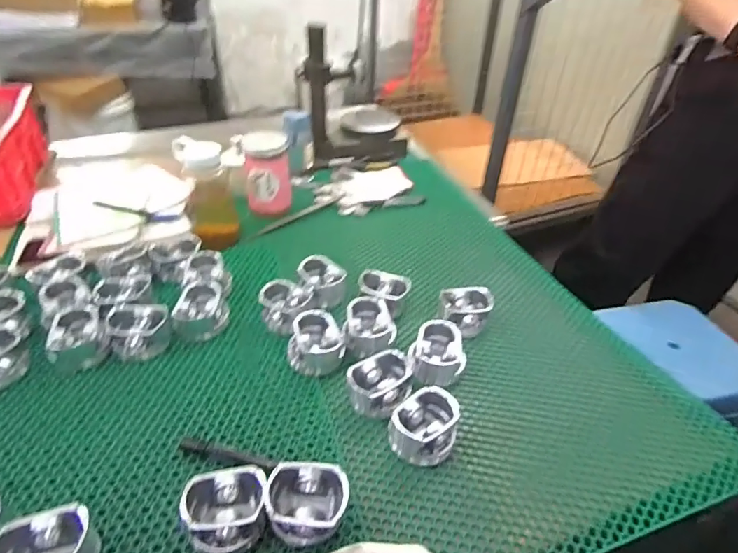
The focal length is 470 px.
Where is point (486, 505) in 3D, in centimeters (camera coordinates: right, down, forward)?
(12.5, 24.2, 49.9)

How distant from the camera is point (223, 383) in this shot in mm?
607

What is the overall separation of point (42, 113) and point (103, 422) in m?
2.173

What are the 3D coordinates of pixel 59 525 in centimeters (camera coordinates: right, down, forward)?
(-28.6, 23.0, 43.6)

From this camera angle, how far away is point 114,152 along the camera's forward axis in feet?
4.047

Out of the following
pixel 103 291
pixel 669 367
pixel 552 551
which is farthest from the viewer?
pixel 669 367

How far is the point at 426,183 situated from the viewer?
1.056 meters

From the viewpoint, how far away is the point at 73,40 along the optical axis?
200.2 cm

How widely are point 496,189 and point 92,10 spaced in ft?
5.923

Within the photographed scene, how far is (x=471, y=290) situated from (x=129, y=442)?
1.606ft

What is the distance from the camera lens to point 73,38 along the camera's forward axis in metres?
1.985

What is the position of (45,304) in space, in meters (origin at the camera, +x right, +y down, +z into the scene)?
(-0.453, 0.039, 0.660)

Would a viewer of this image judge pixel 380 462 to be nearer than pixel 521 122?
Yes

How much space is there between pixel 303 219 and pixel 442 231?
278mm

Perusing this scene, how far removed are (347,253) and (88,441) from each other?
0.497 m

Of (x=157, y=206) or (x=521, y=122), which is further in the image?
(x=521, y=122)

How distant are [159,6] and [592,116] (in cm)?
182.2

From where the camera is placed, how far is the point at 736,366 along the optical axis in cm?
95.7

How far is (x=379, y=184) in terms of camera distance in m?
1.013

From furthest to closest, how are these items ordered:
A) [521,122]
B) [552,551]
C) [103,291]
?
[521,122] > [103,291] > [552,551]

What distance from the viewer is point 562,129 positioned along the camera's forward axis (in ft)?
5.274

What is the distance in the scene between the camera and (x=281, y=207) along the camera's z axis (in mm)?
924
